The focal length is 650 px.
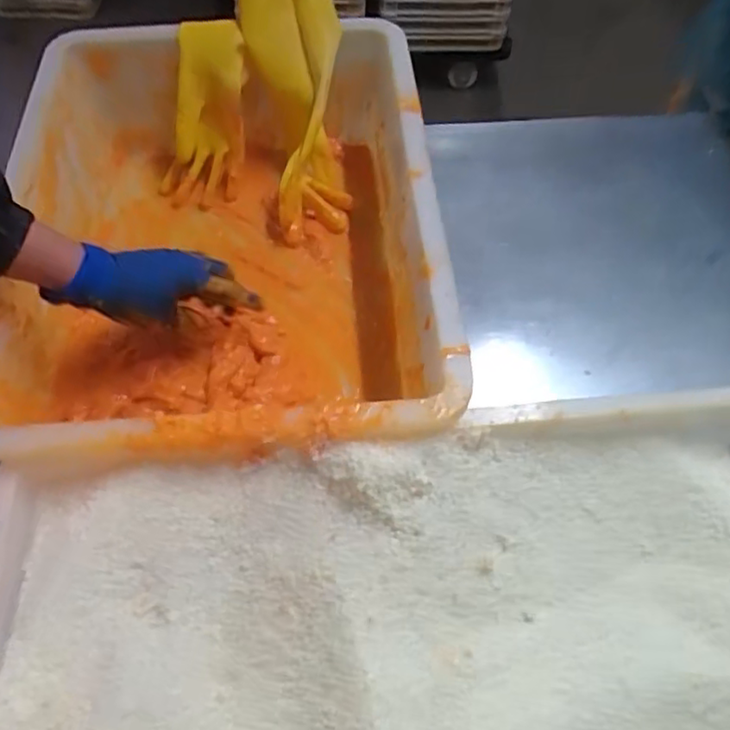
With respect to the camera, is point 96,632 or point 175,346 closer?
point 96,632

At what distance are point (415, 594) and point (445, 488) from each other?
0.077 metres

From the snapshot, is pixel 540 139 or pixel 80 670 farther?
pixel 540 139

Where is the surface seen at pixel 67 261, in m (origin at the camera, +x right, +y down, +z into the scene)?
(-0.227, -0.079, 0.487)

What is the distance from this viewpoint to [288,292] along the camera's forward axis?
2.217 ft

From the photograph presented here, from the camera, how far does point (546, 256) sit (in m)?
0.719

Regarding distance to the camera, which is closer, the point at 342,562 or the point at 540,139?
the point at 342,562

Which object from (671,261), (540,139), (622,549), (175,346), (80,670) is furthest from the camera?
(540,139)

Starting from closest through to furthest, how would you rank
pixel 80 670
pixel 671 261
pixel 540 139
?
pixel 80 670 < pixel 671 261 < pixel 540 139

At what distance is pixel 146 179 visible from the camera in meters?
0.772

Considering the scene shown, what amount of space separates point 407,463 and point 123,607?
0.713 ft

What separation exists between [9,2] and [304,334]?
2459 millimetres

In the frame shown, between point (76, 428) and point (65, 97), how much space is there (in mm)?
448

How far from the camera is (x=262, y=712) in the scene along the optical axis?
0.435 meters

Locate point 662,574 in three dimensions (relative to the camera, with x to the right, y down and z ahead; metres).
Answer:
(0.219, 0.155, 0.484)

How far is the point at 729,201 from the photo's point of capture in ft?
2.493

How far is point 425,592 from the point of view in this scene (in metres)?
0.459

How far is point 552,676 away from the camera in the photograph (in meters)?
0.445

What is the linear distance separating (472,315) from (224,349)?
0.828ft

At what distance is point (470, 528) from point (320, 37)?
59.4 cm

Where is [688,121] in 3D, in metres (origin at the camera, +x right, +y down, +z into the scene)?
(0.401, -0.303, 0.812)

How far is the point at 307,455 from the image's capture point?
1.487 feet

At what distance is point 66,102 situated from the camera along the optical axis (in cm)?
69.8
